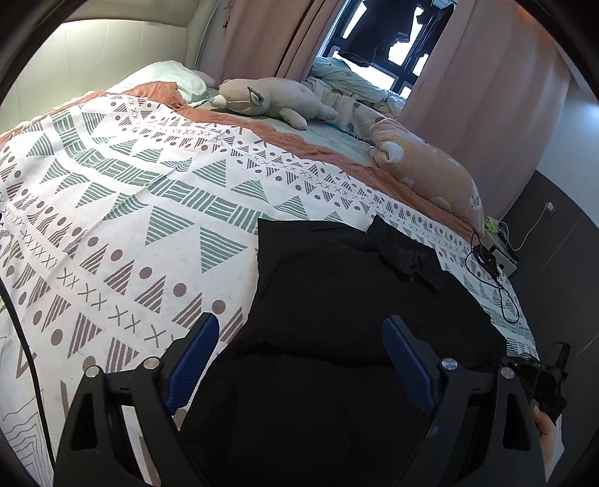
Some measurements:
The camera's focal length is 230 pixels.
Give an estimate of the distance between the surface at 358,72 and the surface at 178,320. -> Estimated: 210.9 cm.
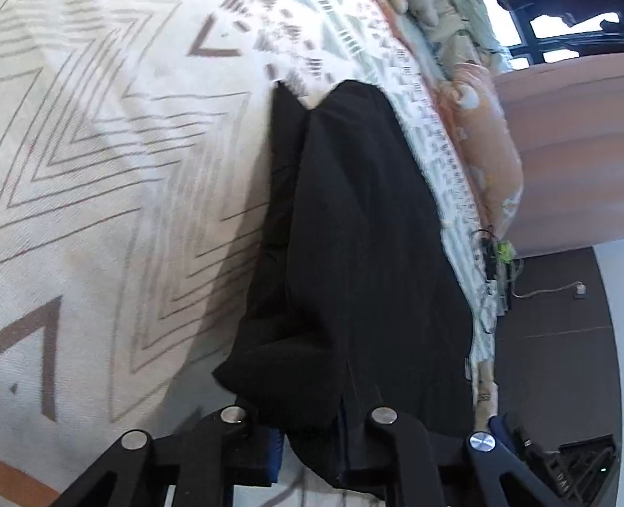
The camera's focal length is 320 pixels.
Give an estimate of the distance between the surface at 138,225 and the surface at 155,415. -> Estimated: 8.1 cm.
